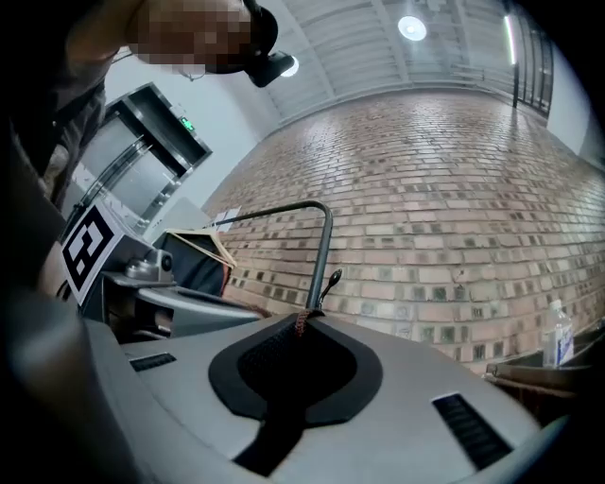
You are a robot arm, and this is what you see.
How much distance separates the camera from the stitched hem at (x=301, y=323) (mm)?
about 100 millimetres
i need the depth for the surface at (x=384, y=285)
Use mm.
about 433 millimetres
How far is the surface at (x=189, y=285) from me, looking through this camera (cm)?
about 62.4 centimetres
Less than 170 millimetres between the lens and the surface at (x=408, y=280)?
nope
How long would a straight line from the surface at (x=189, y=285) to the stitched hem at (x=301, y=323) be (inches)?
about 32.2 inches
